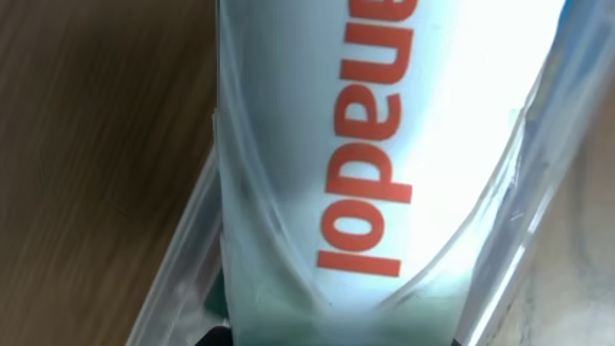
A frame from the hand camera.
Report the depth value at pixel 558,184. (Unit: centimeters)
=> About 26.7 centimeters.
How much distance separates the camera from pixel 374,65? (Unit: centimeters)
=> About 6.2 centimeters.
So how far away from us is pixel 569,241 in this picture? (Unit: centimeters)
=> About 26.4 centimeters.
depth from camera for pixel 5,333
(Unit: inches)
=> About 13.0 inches.
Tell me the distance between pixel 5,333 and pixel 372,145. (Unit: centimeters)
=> About 36.7 centimeters.
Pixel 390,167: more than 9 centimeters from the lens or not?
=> No.
